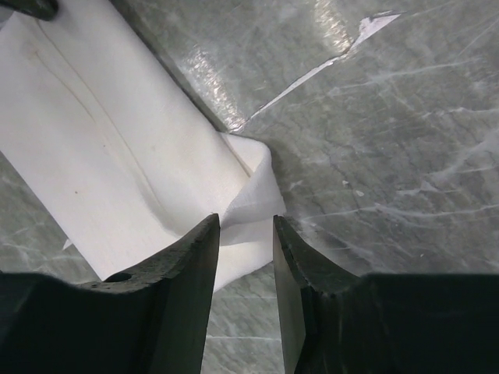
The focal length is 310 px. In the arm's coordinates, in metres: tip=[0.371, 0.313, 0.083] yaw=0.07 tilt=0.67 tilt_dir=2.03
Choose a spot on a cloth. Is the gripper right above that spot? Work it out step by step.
Cloth: pixel (113, 148)
Where the gripper would land: (267, 197)
Offset right in the image ≈ -0.126 m
Offset up in the image ≈ 0.024 m
Image right, in the arm's axes = (cos(yaw), sin(yaw)) = (cos(0.07), sin(0.07)) = (0.998, 0.070)
Image up, in the arm's axes = (-sin(yaw), cos(yaw)) = (-0.070, 0.998)
Move = offset right · image right + offset up · image up = -0.126 · (0.998, 0.070) + 0.024 · (-0.070, 0.998) = (-0.127, 0.015) m
New position = tip + move = (0.371, 0.313) + (-0.127, 0.015) = (0.244, 0.328) m
Distance to move = √((-0.127)² + 0.015²) = 0.128 m
Lined up (within 0.02 m)? 0.128 ≥ 0.02, so no
